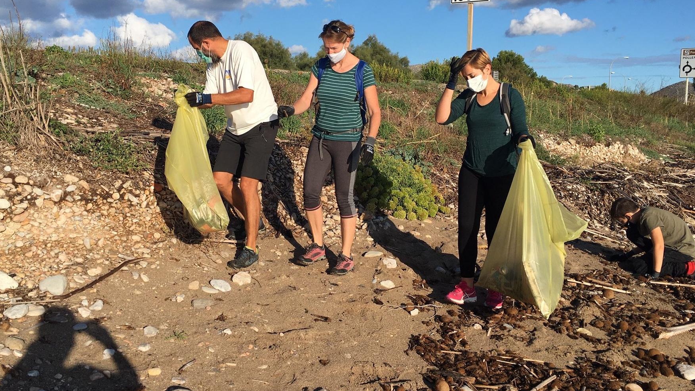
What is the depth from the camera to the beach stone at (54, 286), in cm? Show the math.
Edges: (38, 285), (67, 285)
Physical span parallel to the image plane ≈ 18.8 cm
Apparent span = 67 - 38 = 29 px
Focal length ≈ 550 px
Distance = focal length × physical span / apparent span = 550 × 18.8 / 29 = 356.6 cm
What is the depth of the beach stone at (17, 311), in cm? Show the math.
Edges: (3, 313), (29, 309)
Physical span parallel to the image plane ≈ 16.1 cm
Apparent span = √((29 - 3)² + (313 - 309)²) = 26 px
Distance = focal length × physical span / apparent span = 550 × 16.1 / 26 = 340.6 cm
